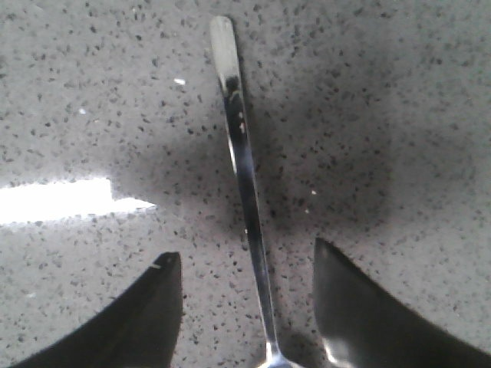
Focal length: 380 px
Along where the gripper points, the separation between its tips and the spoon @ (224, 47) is 0.052 meters.
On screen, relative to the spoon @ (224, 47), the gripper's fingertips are lower.
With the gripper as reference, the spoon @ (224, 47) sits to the left.
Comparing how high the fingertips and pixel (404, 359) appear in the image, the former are higher.
